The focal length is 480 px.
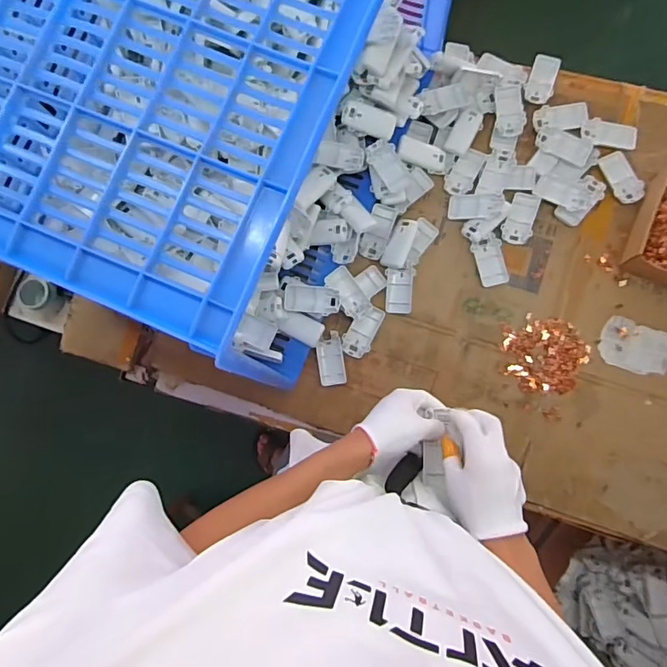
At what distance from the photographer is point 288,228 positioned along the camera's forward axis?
31.36 inches

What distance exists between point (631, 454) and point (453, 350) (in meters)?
0.325

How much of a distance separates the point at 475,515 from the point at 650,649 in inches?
29.48

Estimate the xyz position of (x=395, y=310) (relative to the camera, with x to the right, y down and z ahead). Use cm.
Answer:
(10.8, -4.0, 82.7)

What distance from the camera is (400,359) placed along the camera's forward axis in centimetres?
81.9

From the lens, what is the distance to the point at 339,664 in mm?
252

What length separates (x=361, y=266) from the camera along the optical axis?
2.723 ft

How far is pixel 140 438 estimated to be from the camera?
1819 millimetres

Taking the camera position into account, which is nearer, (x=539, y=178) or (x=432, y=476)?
(x=432, y=476)

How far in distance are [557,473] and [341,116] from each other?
2.233 feet

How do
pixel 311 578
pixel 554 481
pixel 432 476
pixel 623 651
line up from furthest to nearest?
pixel 623 651 → pixel 554 481 → pixel 432 476 → pixel 311 578

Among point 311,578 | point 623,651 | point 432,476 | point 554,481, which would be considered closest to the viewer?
point 311,578

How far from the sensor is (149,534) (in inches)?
13.83

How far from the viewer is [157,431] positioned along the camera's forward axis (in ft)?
6.067

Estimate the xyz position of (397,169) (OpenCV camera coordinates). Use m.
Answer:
(0.107, -0.276, 0.804)

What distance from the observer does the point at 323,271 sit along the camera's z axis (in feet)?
2.750

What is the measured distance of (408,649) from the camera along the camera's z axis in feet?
0.893

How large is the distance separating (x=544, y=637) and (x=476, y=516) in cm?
15.7

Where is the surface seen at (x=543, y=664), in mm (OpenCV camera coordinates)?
(132, 208, 301)

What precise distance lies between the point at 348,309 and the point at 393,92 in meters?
0.361

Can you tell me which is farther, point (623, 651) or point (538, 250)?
point (623, 651)

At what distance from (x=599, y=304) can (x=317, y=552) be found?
685 mm

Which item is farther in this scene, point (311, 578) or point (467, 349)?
point (467, 349)
